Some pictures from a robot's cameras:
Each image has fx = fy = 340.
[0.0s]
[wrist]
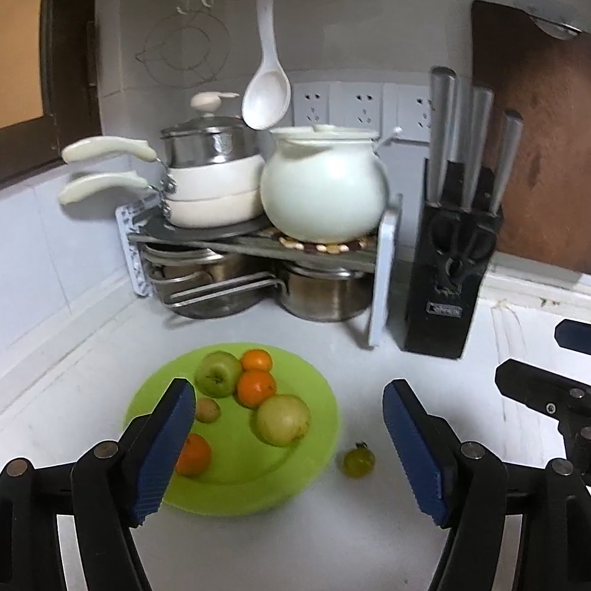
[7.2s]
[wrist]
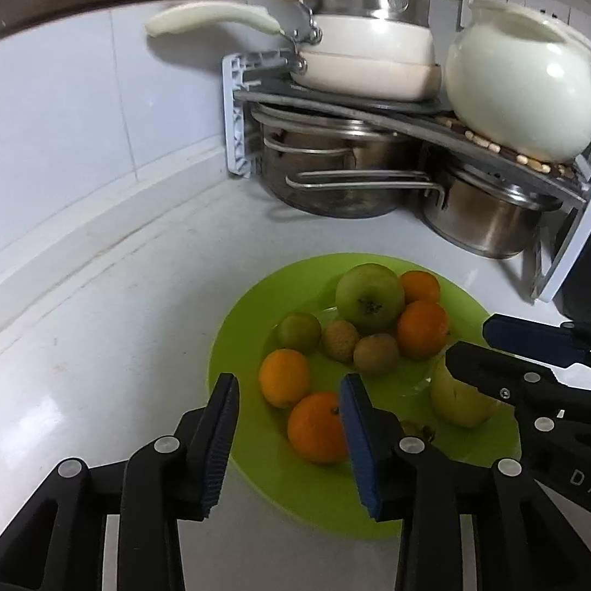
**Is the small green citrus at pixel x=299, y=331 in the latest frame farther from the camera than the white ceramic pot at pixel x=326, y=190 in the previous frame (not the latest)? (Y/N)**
N

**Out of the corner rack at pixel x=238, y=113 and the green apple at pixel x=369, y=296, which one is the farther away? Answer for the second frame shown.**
the corner rack

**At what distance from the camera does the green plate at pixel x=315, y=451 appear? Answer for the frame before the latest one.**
27.7 centimeters

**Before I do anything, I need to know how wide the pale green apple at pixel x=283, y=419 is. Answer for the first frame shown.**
5.0 centimeters

